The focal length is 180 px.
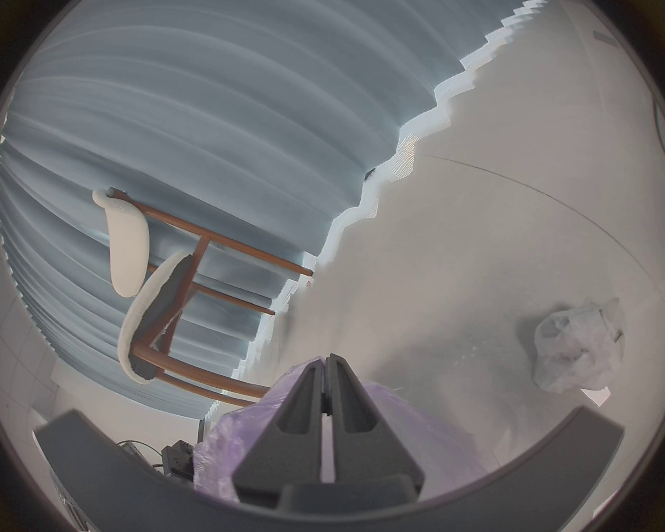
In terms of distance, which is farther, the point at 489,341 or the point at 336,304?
the point at 336,304

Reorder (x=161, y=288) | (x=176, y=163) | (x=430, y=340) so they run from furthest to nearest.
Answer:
(x=176, y=163) > (x=161, y=288) > (x=430, y=340)

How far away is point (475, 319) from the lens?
19.9 cm

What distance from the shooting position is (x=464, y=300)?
22.2 cm

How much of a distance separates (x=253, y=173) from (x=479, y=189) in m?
0.571

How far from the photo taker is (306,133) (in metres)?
0.453

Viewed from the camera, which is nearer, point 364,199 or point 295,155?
point 295,155

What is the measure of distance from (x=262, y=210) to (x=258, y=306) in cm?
48.5

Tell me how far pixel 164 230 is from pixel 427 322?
0.879m

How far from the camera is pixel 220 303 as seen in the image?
31.12 inches

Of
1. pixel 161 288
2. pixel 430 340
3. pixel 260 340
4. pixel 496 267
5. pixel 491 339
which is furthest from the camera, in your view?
pixel 260 340

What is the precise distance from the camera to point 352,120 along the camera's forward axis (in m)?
0.389

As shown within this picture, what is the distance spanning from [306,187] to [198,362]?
49.28 inches

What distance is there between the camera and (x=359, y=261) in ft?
1.543

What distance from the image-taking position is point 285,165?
1.442ft

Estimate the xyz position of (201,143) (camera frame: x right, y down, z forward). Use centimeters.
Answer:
(-37.5, -35.2, 39.6)

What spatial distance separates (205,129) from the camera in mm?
345

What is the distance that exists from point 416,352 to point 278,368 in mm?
545

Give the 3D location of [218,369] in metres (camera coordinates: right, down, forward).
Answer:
(-0.776, 0.701, 1.019)

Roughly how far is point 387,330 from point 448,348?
118 mm

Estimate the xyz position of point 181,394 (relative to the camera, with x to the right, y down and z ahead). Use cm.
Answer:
(-140.4, 119.0, 116.9)

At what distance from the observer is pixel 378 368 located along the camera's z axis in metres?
0.292

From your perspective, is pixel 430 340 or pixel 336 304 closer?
pixel 430 340
